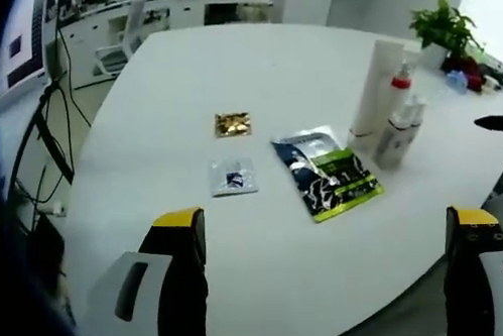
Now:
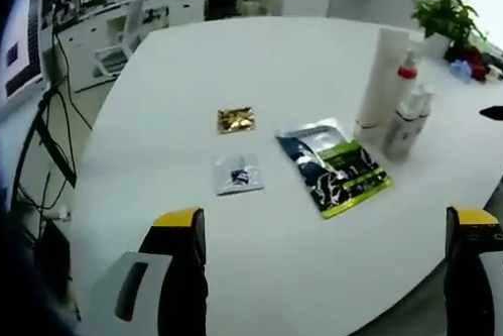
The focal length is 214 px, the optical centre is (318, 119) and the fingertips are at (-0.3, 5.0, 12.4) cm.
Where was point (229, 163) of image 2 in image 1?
[225, 166]
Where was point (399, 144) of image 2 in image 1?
[391, 153]
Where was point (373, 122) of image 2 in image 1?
[366, 131]
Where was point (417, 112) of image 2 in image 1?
[409, 122]
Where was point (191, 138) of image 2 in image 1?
[188, 141]
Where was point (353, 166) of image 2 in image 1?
[345, 173]
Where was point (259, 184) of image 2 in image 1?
[253, 187]
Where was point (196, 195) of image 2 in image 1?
[192, 196]
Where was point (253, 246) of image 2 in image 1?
[247, 247]
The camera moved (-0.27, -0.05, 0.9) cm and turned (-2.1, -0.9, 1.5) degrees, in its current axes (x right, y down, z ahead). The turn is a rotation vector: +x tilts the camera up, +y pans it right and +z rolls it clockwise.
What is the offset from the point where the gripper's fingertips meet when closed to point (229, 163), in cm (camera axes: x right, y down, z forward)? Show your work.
In image 1: (225, 166)
Lens distortion: small
Without the rotation = (225, 166) rotated by (2.1, 0.9, -1.5) degrees = (231, 160)
Parallax in y = 160 - 163 = -3 px, too small to triangulate
Estimated depth ≈ 27.2 cm
Right of the camera ≈ -12.2 cm
Down from the camera ≈ 6.0 cm
From the fingertips = (right, down, depth) - fingertips = (-12.2, 6.0, 27.2) - (-0.3, 5.0, 12.4) = (-11.9, 1.0, 14.8) cm
Would the fingertips close on that exact spot? no
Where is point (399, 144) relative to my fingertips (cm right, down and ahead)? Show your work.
In image 1: (391, 153)
Lens distortion: small
Without the rotation = (391, 153) rotated by (2.1, 0.9, -1.5) degrees = (395, 143)
Parallax in x = 395 - 399 = -4 px, too small to triangulate
Estimated depth ≈ 30.5 cm
Right of the camera ≈ 12.2 cm
Down from the camera ≈ 3.7 cm
From the fingertips = (right, down, depth) - fingertips = (12.2, 3.7, 30.5) - (-0.3, 5.0, 12.4) = (12.5, -1.3, 18.1) cm
Would the fingertips close on that exact spot? no
